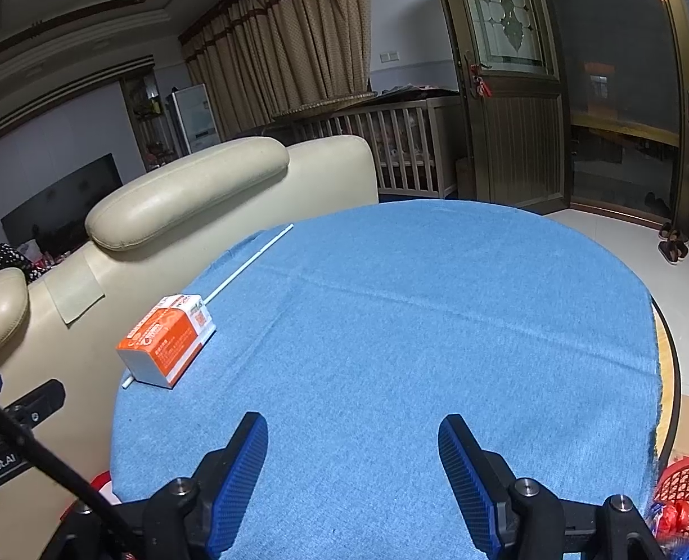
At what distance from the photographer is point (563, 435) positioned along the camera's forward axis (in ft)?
0.86

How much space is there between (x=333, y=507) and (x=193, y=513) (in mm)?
245

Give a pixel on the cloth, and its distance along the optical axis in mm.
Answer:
[400,336], 449 mm

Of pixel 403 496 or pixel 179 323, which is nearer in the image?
pixel 403 496

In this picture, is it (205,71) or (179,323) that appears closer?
(179,323)

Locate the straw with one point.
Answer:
(248, 261)

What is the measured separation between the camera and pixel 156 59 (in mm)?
3553

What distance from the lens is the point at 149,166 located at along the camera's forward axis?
3.90 m

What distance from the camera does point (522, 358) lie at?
0.36m

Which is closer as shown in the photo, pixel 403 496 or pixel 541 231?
pixel 403 496

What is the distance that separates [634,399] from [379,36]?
3228 millimetres

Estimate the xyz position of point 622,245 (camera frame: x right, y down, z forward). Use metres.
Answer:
(1.799, -0.297, 1.714)

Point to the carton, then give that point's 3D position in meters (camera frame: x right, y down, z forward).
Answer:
(167, 340), at (-0.253, 0.079, 0.441)

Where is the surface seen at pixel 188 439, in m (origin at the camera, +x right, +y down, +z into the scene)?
(-0.191, 0.186, 0.353)

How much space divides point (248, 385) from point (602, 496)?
1.390 feet

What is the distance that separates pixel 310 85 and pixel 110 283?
3229 millimetres

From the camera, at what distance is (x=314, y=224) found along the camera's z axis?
894mm

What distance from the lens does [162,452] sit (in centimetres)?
33.9

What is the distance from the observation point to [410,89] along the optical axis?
2.03 metres

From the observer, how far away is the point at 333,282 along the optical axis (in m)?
0.61
